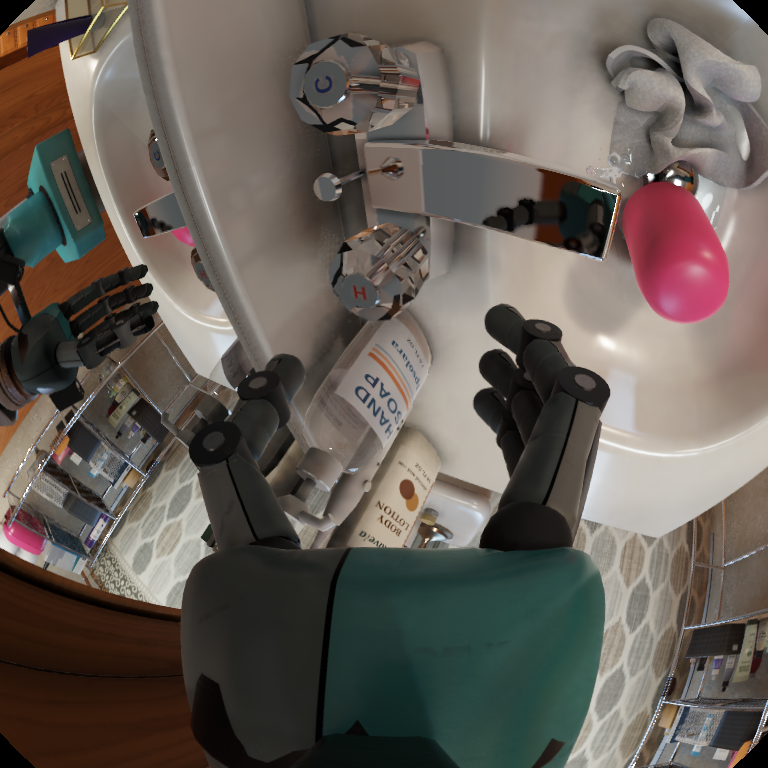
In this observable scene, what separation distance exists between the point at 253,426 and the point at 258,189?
13.1 cm

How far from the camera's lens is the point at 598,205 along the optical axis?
0.081 m

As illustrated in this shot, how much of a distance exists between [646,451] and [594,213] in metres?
0.264

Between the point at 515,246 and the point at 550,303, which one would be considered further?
the point at 550,303

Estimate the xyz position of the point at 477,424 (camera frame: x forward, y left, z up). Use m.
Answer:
(0.321, -0.100, -0.043)

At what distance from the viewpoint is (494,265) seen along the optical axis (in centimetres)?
19.0

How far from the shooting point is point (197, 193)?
111mm

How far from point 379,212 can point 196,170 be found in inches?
4.25

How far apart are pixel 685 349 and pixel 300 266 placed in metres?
0.371

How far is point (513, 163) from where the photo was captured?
0.091 m

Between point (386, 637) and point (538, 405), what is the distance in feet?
0.270

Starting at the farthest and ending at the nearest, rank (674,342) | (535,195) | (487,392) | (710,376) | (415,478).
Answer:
(415,478), (674,342), (710,376), (487,392), (535,195)

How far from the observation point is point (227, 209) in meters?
0.126

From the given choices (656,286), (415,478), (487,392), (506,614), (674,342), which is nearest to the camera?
(506,614)

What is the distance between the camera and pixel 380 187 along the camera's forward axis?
0.144m

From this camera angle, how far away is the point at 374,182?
145mm

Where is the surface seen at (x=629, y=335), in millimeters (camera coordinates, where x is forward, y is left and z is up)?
(253, -255, 50)

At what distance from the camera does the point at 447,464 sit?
417mm

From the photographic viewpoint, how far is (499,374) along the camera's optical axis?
0.108 meters

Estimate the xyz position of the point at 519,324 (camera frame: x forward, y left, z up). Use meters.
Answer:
(0.093, -0.044, 0.019)

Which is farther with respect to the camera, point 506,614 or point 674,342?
point 674,342

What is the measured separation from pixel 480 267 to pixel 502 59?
0.138 metres
